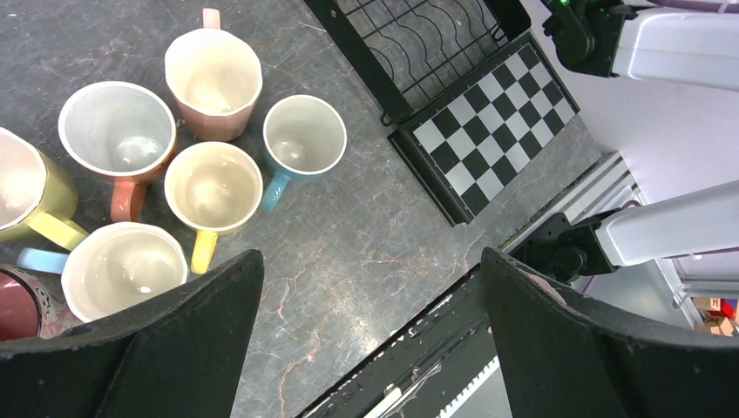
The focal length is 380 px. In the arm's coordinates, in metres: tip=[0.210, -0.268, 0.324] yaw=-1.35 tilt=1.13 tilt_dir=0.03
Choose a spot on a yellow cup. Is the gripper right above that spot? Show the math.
Yellow cup: at (22, 218)
Spot straight below the gripper: (272, 279)
Gap right in the image ≈ -0.189 m
Gap up in the image ≈ 0.037 m
Image right, in the arm's axes = (cos(yaw), sin(yaw)) = (cos(-1.35), sin(-1.35)) = (0.219, -0.976)
Image up, in the arm's axes = (-sin(yaw), cos(yaw)) = (0.976, 0.219)
Move = gap right * image right + gap up * image up = -0.189 * (0.219, -0.976) + 0.037 * (0.976, 0.219) = (-0.005, 0.193) m
New position = tip + move = (0.210, -0.268) + (-0.005, 0.193) = (0.205, -0.075) m
Distance to move = sqrt((-0.005)^2 + 0.193^2) = 0.193 m
Lined up (within 0.02 m)? 0.193 >= 0.02, so no
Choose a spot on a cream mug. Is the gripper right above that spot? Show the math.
Cream mug: at (211, 61)
Spot straight below the gripper: (272, 279)
Gap right in the image ≈ -0.079 m
Gap up in the image ≈ 0.207 m
Image right, in the arm's axes = (cos(yaw), sin(yaw)) = (cos(-1.35), sin(-1.35)) = (0.219, -0.976)
Image up, in the arm's axes = (-sin(yaw), cos(yaw)) = (0.976, 0.219)
Move = gap right * image right + gap up * image up = -0.079 * (0.219, -0.976) + 0.207 * (0.976, 0.219) = (0.185, 0.122) m
New position = tip + move = (0.210, -0.268) + (0.185, 0.122) = (0.395, -0.146) m
Distance to move = sqrt(0.185^2 + 0.122^2) = 0.222 m
Lined up (within 0.02 m)? 0.222 >= 0.02, so no
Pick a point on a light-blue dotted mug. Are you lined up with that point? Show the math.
Light-blue dotted mug: at (303, 124)
Spot straight below the gripper: (272, 279)
Gap right in the image ≈ 0.018 m
Gap up in the image ≈ 0.169 m
Image right, in the arm's axes = (cos(yaw), sin(yaw)) = (cos(-1.35), sin(-1.35)) = (0.219, -0.976)
Image up, in the arm's axes = (-sin(yaw), cos(yaw)) = (0.976, 0.219)
Move = gap right * image right + gap up * image up = 0.018 * (0.219, -0.976) + 0.169 * (0.976, 0.219) = (0.169, 0.019) m
New position = tip + move = (0.210, -0.268) + (0.169, 0.019) = (0.379, -0.249) m
Distance to move = sqrt(0.169^2 + 0.019^2) = 0.170 m
Lined up (within 0.02 m)? 0.170 >= 0.02, so no
